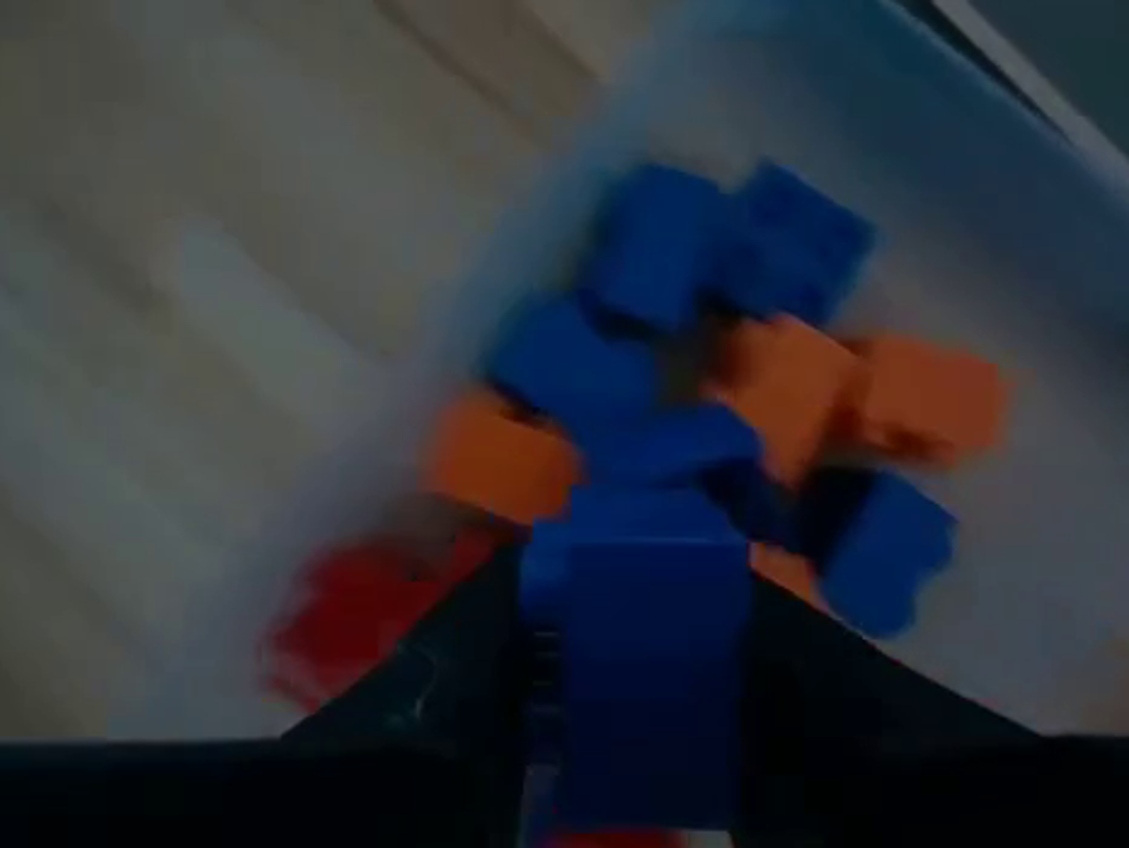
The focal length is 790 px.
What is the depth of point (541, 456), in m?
0.164
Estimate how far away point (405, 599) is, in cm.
16.3
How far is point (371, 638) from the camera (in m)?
0.163
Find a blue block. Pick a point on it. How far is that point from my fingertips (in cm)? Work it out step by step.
Where the fingertips would meet: at (618, 576), depth ≈ 10.9 cm
Blue block: at (648, 274), depth ≈ 16.5 cm
Forward = object depth − fingertip depth = 16.5 − 10.9 = 5.6 cm
Right of the fingertips ≈ 1.2 cm
Down from the fingertips ≈ -5.3 cm
Total distance = √(forward² + right² + down²) = √(5.6² + 1.2² + (-5.3)²) = 7.8 cm
